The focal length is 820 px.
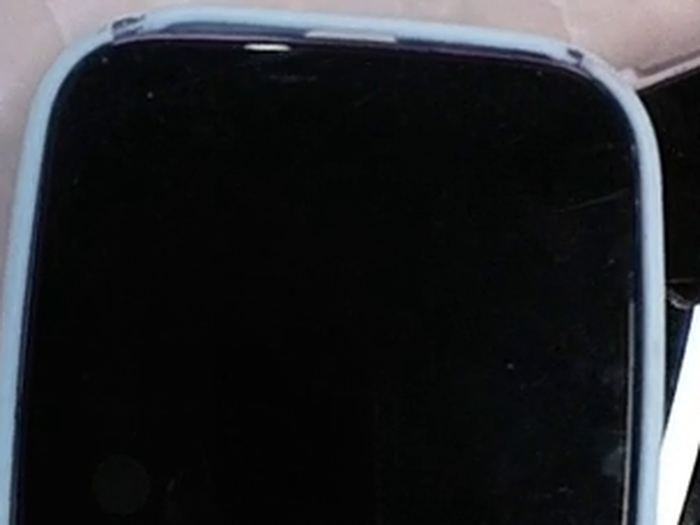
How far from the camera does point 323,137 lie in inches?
3.65

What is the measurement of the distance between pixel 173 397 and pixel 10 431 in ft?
0.06

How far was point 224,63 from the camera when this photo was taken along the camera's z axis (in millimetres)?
93

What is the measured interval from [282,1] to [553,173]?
2.14 inches

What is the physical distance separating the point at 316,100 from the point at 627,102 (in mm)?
38

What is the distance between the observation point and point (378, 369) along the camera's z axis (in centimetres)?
8.9

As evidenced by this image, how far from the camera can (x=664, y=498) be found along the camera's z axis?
98 mm

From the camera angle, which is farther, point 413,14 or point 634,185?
point 413,14

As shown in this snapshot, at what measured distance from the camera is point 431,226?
0.301ft

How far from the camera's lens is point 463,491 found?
0.09 m

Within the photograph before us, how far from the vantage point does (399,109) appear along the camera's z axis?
9.4 cm

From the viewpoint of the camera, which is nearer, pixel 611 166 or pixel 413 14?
pixel 611 166

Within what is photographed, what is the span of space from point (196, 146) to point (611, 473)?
0.06 m

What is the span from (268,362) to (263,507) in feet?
0.05

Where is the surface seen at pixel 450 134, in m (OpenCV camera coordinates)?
(0.012, -0.015, 0.093)

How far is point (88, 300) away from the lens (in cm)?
8.7

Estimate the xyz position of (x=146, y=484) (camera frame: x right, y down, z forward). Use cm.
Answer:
(-2.2, 2.4, 8.4)

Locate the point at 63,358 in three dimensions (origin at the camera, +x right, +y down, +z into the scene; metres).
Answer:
(-0.032, 0.010, 0.086)

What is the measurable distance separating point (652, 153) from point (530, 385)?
0.107 ft

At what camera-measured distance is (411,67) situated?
3.71 inches

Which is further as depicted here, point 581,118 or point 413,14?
point 413,14
